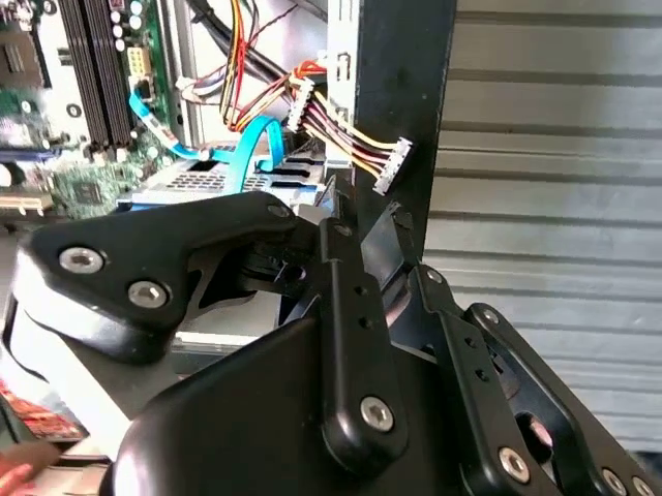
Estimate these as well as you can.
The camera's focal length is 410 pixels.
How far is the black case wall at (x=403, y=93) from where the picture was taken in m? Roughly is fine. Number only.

0.17

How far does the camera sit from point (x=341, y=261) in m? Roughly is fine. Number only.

0.10

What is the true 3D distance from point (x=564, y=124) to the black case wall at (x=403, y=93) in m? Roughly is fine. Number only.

0.24

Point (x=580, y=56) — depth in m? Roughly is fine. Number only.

0.31

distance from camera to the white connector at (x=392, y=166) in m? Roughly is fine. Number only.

0.17

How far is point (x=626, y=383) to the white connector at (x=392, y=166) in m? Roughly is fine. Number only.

0.46

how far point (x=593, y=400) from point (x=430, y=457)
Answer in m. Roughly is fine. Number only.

0.51

